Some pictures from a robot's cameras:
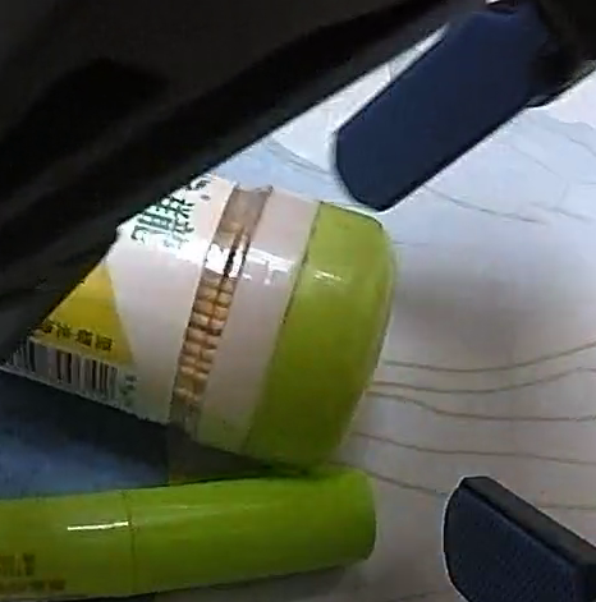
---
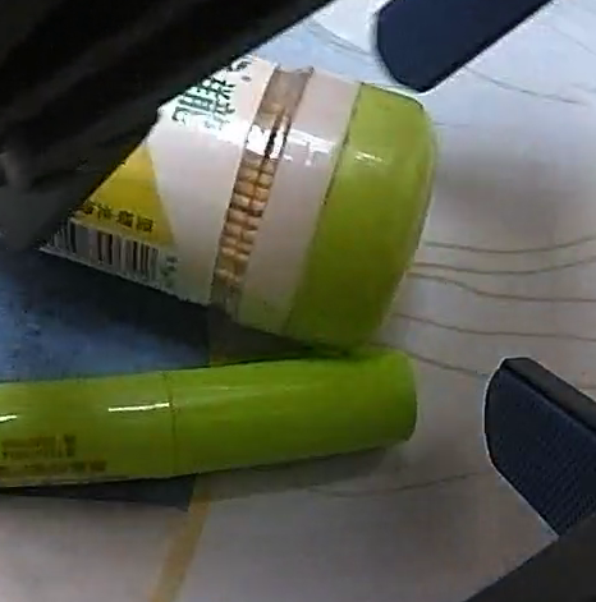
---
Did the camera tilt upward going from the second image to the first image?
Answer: yes
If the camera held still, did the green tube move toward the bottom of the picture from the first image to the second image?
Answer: no
